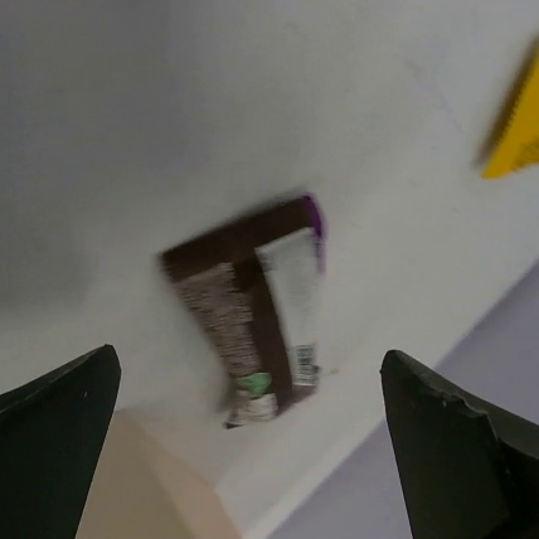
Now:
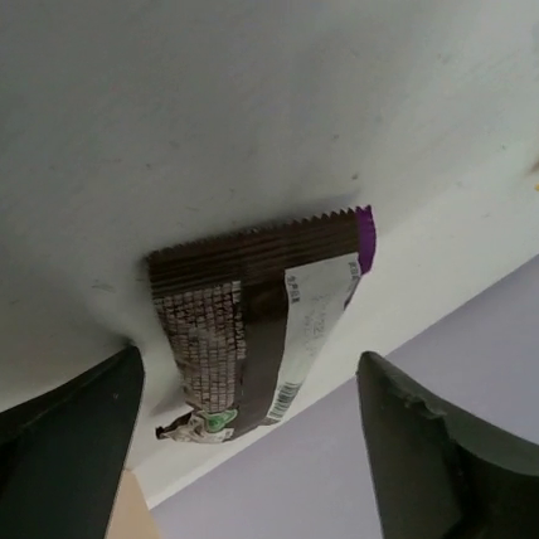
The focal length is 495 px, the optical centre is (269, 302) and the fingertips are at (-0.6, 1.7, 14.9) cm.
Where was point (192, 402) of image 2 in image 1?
[229, 371]
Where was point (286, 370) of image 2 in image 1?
[292, 332]
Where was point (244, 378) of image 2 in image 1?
[258, 339]
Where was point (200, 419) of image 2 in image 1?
[245, 392]
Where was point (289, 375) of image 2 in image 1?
[297, 337]
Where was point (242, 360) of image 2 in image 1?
[250, 323]
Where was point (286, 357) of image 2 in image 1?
[286, 319]
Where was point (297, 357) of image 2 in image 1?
[296, 318]
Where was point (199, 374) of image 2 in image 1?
[222, 341]
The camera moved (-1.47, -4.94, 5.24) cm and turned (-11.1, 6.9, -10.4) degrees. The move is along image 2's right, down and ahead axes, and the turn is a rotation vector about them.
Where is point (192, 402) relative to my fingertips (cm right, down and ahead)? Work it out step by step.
Match in image 1: (229, 371)
Lens distortion: small
With the camera's turn undone = (229, 371) rotated by (11.1, -6.9, 10.4) degrees = (165, 261)
Parallax in y = 261 - 402 = -141 px
Pixels from centre = 261 - 302 = -41 px
Depth = (focal length * move down - pixels from centre * move ahead) / parallax = (495 * (-4.94) - (-41) * 5.24) / (-141) = (-2445.3 - (-214.84)) / (-141) = -2230.46 / (-141) = 15.8 cm
Right of the camera = (x - centre x) * depth / focal length = (192 - 269) * 15.8 / 495 = -2.5 cm
Down from the camera = (y - centre y) * depth / focal length = (402 - 302) * 15.8 / 495 = 3.2 cm
Offset = (right, down, depth) - fingertips = (-2.5, 3.2, 15.8) - (-0.6, 1.7, 14.9) = (-1.9, 1.5, 0.9) cm
Would closing now pinch that exact spot? maybe
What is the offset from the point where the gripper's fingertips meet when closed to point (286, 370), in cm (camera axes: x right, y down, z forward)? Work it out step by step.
Match in image 1: (292, 332)
Lens distortion: small
With the camera's turn undone = (292, 332) rotated by (11.1, -6.9, 10.4) degrees = (235, 234)
Parallax in y = 234 - 370 = -136 px
Pixels from centre = 234 - 302 = -68 px
Depth = (focal length * move down - pixels from centre * move ahead) / parallax = (495 * (-4.94) - (-68) * 5.24) / (-136) = (-2445.3 - (-356.32)) / (-136) = -2088.98 / (-136) = 15.4 cm
Right of the camera = (x - centre x) * depth / focal length = (286 - 269) * 15.4 / 495 = 0.5 cm
Down from the camera = (y - centre y) * depth / focal length = (370 - 302) * 15.4 / 495 = 2.1 cm
Offset = (right, down, depth) - fingertips = (0.5, 2.1, 15.4) - (-0.6, 1.7, 14.9) = (1.1, 0.4, 0.5) cm
Would closing now pinch that exact spot? yes
